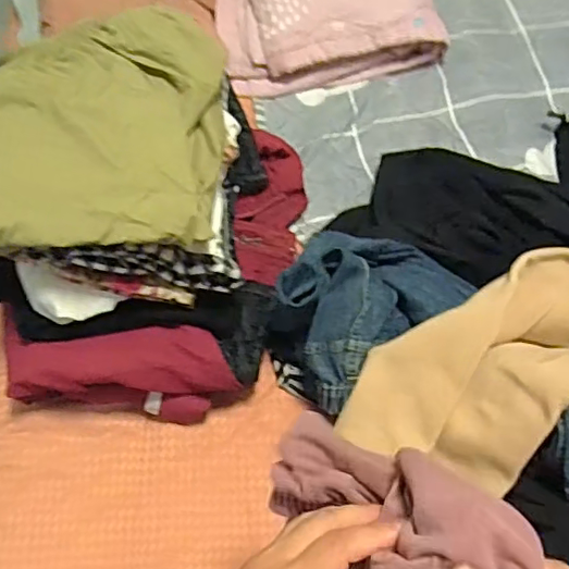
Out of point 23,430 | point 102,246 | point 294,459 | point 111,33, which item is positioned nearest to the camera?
point 294,459

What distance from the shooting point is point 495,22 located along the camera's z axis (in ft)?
3.907

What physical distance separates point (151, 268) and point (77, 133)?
16.4cm

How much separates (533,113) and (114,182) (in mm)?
748

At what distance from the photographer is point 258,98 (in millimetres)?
1062

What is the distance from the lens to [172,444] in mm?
800

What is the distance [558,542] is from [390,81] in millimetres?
735

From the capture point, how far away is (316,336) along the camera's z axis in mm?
742

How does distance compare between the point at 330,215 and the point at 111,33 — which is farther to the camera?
the point at 330,215

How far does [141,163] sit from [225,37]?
49.1 centimetres

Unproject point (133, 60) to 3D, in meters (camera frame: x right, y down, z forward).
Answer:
(-0.172, -0.252, 0.701)

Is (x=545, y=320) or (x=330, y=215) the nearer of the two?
(x=545, y=320)

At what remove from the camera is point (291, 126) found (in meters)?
1.033

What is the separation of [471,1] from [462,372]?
80.3cm

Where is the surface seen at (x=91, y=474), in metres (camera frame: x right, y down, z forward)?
(-0.250, 0.247, 0.773)

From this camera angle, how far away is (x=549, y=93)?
1.099m

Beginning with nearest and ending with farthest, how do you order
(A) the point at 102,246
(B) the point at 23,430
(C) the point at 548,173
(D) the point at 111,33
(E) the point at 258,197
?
(A) the point at 102,246, (D) the point at 111,33, (B) the point at 23,430, (E) the point at 258,197, (C) the point at 548,173

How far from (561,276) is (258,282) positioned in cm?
36.3

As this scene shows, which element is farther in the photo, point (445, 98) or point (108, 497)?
point (445, 98)

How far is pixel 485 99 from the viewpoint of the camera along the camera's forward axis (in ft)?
3.581

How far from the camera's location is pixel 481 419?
0.714 m

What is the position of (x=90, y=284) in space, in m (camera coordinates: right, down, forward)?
(-0.225, 0.000, 0.701)

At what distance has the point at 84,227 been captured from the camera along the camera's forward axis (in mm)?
623
